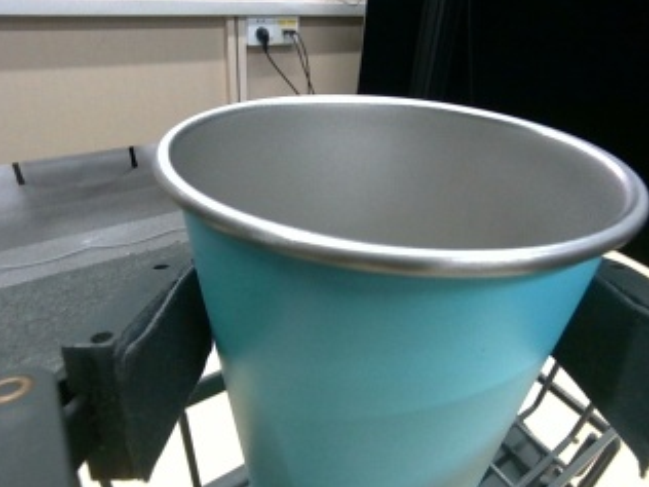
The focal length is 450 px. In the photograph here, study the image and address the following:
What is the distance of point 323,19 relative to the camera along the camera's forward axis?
1.406 meters

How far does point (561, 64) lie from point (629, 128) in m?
0.203

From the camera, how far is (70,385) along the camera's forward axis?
0.068m

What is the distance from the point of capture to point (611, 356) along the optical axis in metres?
0.078

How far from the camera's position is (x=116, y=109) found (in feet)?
4.127

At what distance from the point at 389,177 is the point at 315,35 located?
143.2 cm

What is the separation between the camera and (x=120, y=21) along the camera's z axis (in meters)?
1.147

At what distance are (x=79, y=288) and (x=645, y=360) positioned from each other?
4.652ft

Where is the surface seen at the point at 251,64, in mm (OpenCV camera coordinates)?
(-222, -551, 1384)

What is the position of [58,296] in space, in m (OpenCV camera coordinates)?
(-0.724, 0.146, 1.246)

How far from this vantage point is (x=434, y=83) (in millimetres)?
1206

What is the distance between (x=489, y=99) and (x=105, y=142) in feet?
3.524

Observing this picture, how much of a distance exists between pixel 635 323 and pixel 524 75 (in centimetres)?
113.9

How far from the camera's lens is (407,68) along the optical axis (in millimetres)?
1241

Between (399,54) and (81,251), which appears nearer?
(399,54)

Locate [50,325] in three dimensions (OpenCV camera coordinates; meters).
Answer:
(-0.692, 0.209, 1.156)

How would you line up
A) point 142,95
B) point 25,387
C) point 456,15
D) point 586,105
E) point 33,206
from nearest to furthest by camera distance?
point 25,387
point 586,105
point 456,15
point 142,95
point 33,206

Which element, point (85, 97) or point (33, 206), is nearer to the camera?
point (85, 97)

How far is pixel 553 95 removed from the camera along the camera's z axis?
0.998 m

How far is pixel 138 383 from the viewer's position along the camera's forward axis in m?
0.071

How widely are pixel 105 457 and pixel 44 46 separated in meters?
1.309

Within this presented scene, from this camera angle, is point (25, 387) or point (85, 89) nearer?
point (25, 387)

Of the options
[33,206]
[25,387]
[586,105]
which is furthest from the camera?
[33,206]
